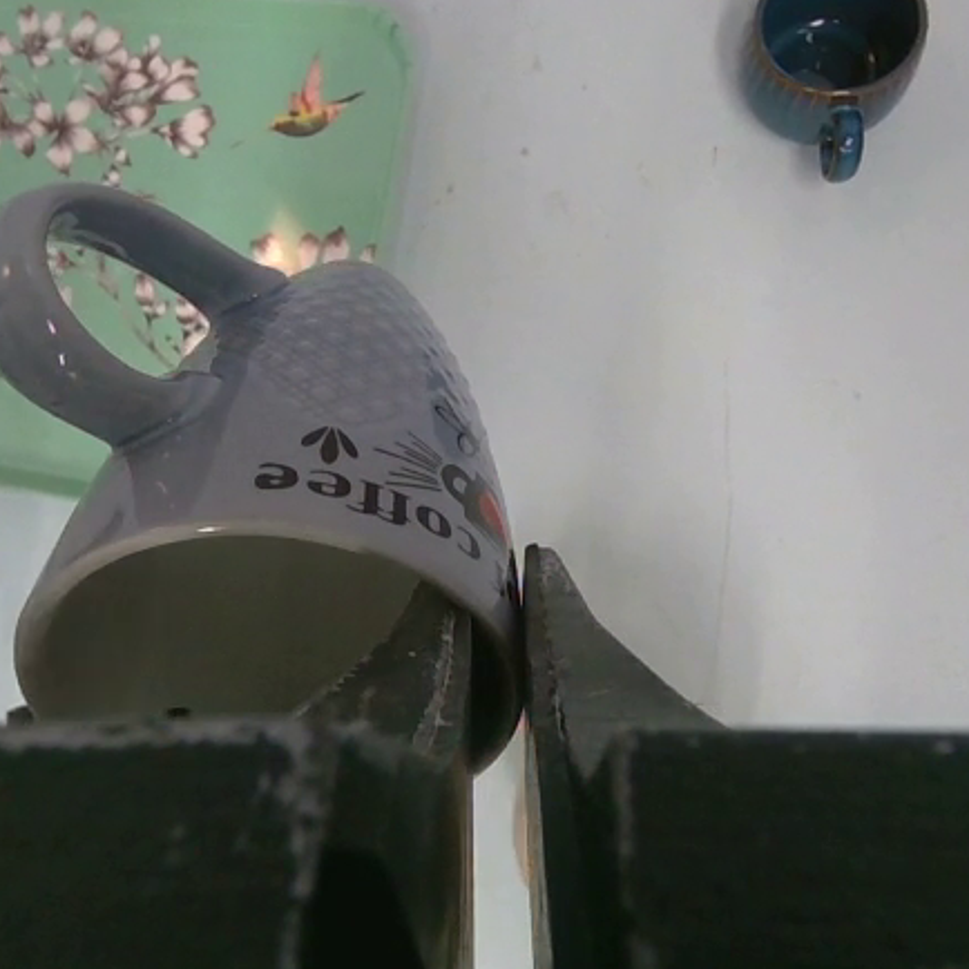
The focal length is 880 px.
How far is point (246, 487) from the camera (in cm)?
10.6
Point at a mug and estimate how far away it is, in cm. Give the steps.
Position in the image: (842, 16)
Endpoints: (758, 6), (901, 93)
Span in pixels = √((901 - 758)² + (93 - 6)²) = 167 px
Real span ≈ 8.0 cm
Depth = focal length · real span / span in pixels = 880 · 8.0 / 167 = 42.2 cm
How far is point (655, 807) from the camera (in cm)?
3.2
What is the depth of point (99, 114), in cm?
52.9
